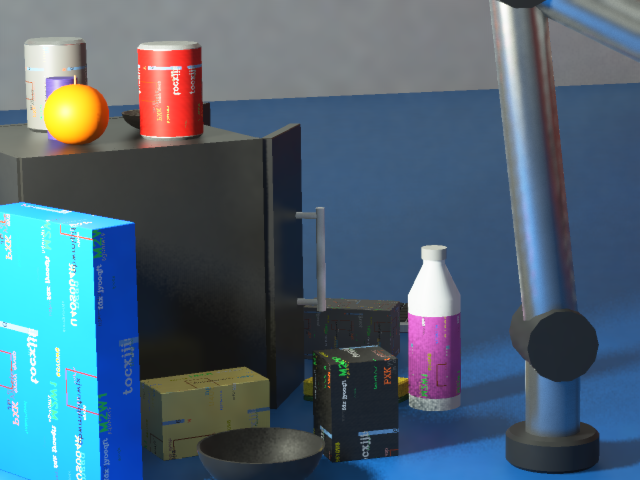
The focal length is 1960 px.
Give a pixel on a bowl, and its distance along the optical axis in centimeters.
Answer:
(261, 451), 210.3 centimeters

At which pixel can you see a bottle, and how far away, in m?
[434, 335], 2.317 m

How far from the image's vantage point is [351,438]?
2.134 m

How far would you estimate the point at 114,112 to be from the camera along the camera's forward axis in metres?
5.397

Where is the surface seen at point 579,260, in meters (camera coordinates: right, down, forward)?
(0.427, 0.034, 3.234)

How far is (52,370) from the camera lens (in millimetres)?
2028

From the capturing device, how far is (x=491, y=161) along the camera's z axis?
4.371 meters

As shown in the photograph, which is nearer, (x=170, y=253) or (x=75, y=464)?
(x=75, y=464)

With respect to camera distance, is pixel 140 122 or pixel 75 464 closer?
pixel 75 464

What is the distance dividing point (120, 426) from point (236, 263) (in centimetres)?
34.6

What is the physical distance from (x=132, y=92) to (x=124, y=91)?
0.076 ft

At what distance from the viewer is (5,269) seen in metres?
2.064

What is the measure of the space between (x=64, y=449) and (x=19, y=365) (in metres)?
0.107

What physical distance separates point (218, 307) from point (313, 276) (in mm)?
854

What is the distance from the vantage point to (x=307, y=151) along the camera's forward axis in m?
4.572

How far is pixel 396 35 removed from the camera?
5.750 metres

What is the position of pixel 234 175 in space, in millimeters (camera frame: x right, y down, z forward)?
(-99, -75, 2270)

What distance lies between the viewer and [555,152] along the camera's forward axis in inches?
80.39

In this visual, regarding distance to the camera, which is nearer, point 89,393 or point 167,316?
point 89,393
